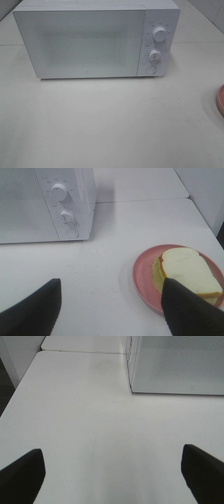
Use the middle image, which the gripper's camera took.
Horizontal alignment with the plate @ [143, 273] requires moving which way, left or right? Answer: right
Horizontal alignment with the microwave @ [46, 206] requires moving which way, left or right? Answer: left
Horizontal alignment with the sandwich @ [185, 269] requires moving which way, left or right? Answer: right
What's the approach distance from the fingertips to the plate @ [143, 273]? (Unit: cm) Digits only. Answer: 29.3
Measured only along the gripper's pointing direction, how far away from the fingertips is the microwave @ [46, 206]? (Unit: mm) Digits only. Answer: 375
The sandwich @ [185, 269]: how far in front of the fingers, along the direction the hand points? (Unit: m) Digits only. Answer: 0.246
